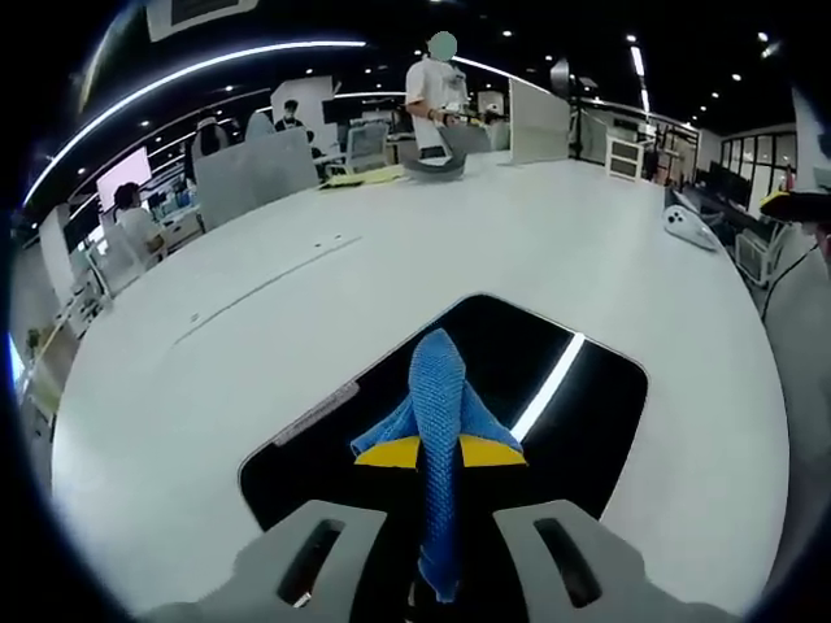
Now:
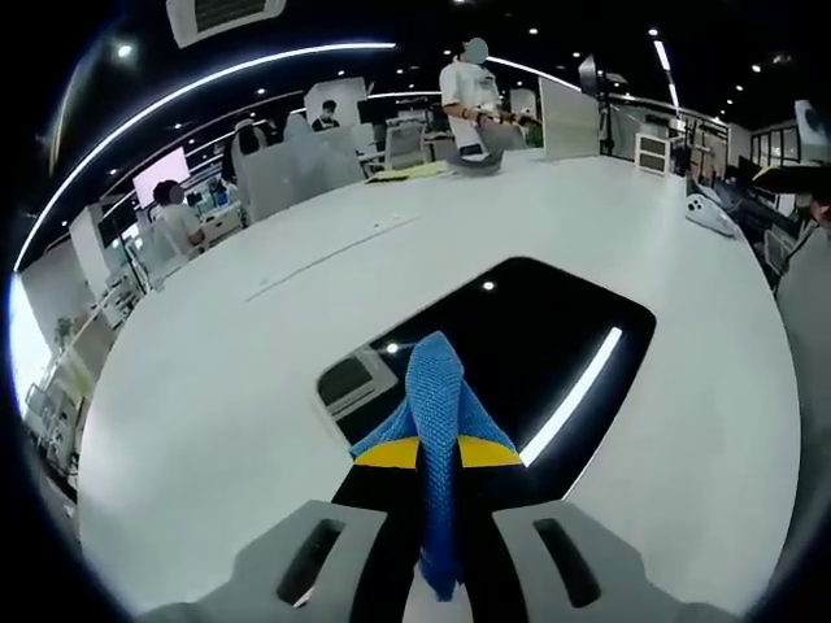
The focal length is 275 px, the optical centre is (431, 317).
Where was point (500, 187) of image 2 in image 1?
[462, 194]
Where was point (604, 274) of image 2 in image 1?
[581, 309]
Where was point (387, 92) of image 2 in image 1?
[354, 92]
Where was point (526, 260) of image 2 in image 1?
[487, 298]
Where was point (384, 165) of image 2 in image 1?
[345, 167]
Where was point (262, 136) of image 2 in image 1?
[224, 137]
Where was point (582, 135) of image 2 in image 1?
[551, 139]
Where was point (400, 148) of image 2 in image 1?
[364, 149]
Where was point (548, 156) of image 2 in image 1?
[514, 160]
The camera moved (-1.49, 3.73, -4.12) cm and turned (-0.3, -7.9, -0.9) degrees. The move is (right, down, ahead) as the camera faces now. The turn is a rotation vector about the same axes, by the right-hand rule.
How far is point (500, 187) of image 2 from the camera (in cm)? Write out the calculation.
Same point in image 1: (462, 194)
Lens distortion: too large to triangulate
Depth by eye ≈ 54.3 cm
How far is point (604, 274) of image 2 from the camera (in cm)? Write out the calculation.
Same point in image 1: (581, 309)
Lens distortion: too large to triangulate
Depth by eye ≈ 23.4 cm
